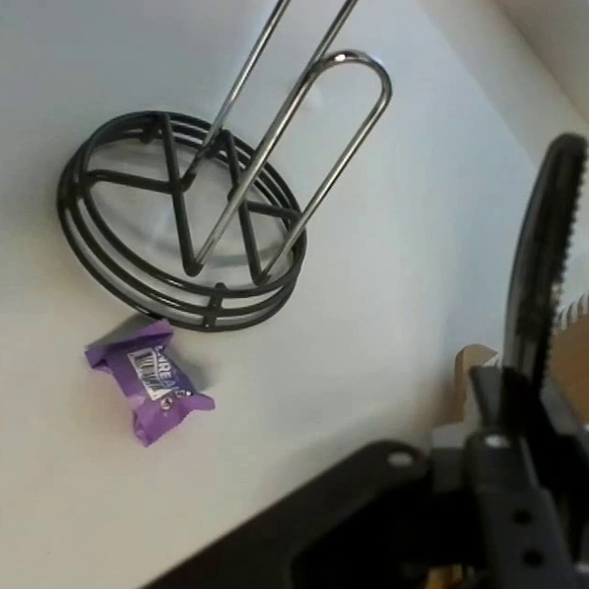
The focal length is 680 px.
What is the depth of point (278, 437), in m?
0.431
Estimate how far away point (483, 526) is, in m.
0.095
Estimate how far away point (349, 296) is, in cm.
53.7
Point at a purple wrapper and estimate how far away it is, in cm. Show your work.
Location: (160, 392)
Edge pixels: (124, 336), (175, 424)
Apparent size = √((175 - 124)² + (424 - 336)²) = 102 px
Real size ≈ 6.0 cm
Distance from the camera = focal length · real size / apparent size = 680 · 6.0 / 102 = 40.0 cm
